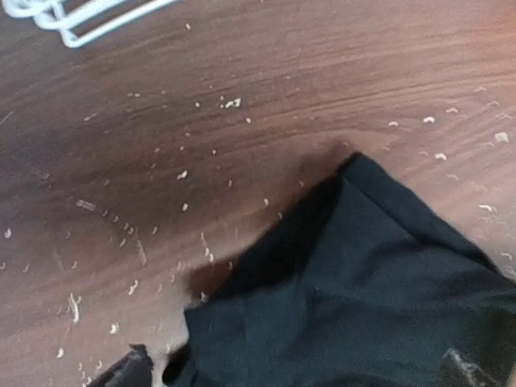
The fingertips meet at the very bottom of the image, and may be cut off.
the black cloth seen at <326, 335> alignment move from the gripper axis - Right by 18 mm, then down by 71 mm
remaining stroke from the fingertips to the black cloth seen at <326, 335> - 79 mm
